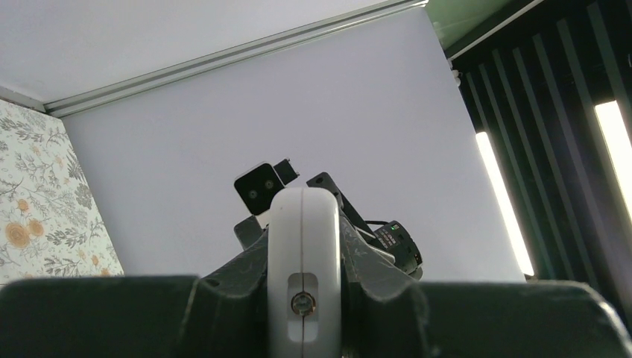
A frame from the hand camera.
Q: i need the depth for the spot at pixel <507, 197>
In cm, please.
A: 240.6 centimetres.
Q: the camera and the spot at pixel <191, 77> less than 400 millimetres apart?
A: No.
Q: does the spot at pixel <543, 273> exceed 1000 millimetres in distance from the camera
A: Yes.
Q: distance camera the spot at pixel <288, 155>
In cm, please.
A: Estimated at 79.2 centimetres.
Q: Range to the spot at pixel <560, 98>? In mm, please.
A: The spot at pixel <560, 98> sits about 1773 millimetres away.
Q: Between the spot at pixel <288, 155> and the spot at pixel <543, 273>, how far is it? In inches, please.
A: The distance is about 93.9 inches.
